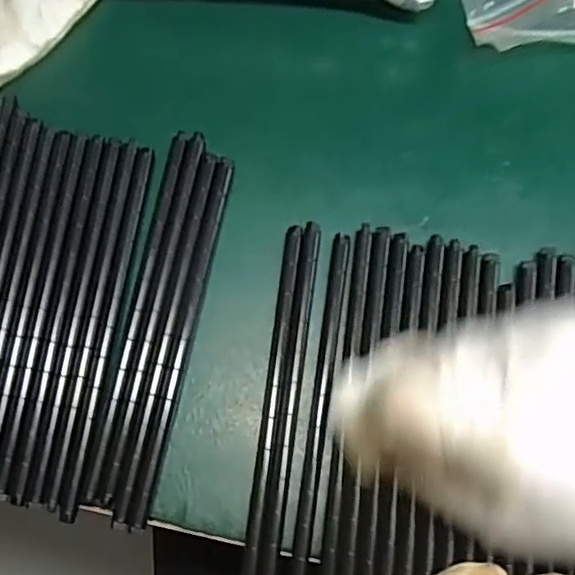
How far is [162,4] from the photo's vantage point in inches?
13.41

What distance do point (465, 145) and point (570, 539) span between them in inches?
7.42

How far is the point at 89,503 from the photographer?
9.88 inches

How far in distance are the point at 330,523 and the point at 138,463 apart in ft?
0.284

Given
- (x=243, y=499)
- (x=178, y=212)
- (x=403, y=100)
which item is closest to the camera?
(x=243, y=499)

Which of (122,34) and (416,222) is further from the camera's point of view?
(122,34)

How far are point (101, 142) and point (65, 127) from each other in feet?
0.072

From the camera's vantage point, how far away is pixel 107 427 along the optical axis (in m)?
0.262

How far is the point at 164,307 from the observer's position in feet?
0.917

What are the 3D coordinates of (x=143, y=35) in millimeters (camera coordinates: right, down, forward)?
(-73, -121, 336)

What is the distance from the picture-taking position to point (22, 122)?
314 mm

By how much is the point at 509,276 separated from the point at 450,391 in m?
0.099

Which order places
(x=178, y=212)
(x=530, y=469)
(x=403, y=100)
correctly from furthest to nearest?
(x=403, y=100) > (x=178, y=212) > (x=530, y=469)

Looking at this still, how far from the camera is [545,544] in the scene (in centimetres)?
19.8

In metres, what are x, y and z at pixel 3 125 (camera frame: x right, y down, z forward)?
(-0.138, -0.076, 0.312)

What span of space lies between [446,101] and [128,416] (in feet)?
0.695

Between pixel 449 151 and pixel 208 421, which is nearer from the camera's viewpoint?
pixel 208 421

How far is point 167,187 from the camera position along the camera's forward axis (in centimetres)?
29.9

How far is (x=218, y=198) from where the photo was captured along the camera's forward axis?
29.7 cm

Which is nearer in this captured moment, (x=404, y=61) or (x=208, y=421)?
(x=208, y=421)

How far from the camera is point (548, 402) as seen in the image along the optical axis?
200 mm

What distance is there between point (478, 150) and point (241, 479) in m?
0.187

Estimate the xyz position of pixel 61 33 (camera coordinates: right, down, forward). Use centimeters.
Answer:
(-11.2, -12.0, 32.7)
